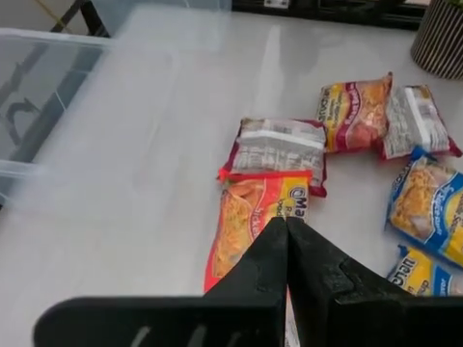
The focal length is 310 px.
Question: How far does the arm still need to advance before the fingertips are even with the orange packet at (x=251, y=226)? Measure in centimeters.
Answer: Approx. 22.4 cm.

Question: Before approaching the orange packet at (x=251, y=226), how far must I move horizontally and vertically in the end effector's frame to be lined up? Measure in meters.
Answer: Move 0.019 m to the left and 0.122 m down.

